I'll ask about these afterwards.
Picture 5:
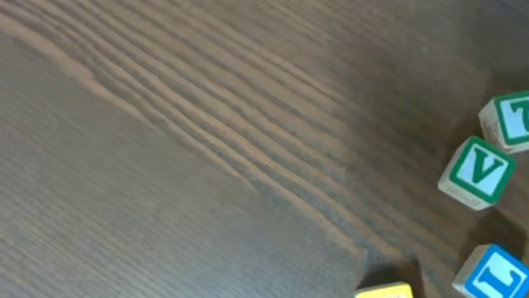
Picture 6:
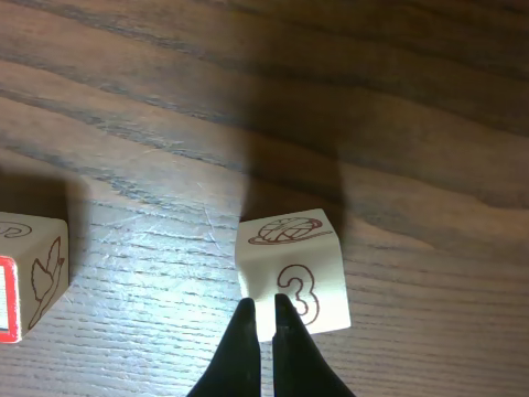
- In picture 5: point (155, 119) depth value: 32.4 centimetres
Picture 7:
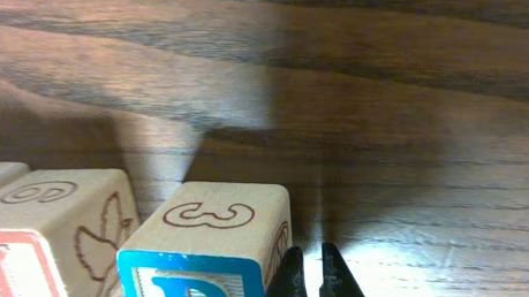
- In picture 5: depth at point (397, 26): 31.6 centimetres
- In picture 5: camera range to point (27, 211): 32.2 centimetres
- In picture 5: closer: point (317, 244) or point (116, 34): point (317, 244)
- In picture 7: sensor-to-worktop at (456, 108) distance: 8.0 centimetres
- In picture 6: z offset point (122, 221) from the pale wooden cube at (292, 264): 2.2 centimetres
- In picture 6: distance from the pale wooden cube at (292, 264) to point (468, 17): 9.5 centimetres
